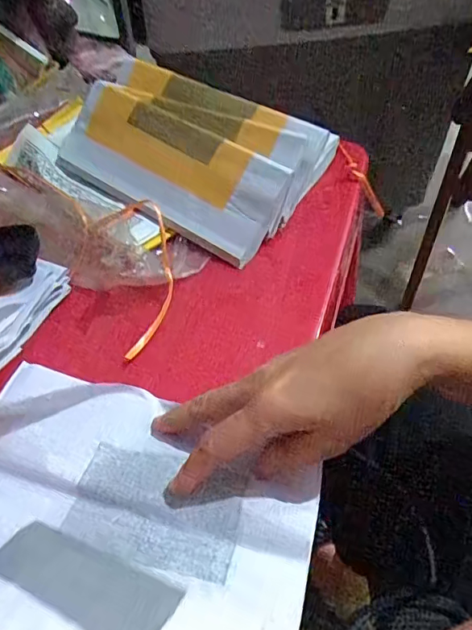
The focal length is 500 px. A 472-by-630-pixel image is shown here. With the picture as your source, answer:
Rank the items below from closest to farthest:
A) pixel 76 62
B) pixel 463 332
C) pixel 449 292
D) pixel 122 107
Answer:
pixel 463 332 → pixel 122 107 → pixel 449 292 → pixel 76 62

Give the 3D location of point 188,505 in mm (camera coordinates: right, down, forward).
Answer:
(-29, 117, 304)

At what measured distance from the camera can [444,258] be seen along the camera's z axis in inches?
44.14

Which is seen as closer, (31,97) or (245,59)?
(245,59)

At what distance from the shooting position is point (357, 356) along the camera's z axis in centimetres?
27.1

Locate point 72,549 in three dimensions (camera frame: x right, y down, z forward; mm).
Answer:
(-94, 135, 286)

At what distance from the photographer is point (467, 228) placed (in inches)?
48.43

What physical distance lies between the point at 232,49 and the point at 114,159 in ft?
1.482

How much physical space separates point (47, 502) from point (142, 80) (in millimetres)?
408

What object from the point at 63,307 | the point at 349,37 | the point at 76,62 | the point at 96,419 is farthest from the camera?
the point at 76,62

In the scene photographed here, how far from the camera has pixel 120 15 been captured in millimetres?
1439

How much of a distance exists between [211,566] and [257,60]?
806 mm

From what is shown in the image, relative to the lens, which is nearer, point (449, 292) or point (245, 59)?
point (245, 59)

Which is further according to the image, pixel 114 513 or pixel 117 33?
pixel 117 33

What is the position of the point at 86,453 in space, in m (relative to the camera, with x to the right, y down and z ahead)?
(-0.099, 0.092, 0.330)

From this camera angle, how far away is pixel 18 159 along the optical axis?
0.516 m

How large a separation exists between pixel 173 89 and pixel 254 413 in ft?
1.196

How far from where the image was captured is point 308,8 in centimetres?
75.4

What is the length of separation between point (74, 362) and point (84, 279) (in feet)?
0.255

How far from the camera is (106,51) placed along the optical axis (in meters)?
1.430

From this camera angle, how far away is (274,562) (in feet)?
0.928

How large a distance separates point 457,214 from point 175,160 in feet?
3.118

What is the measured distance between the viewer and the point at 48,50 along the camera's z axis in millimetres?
1342
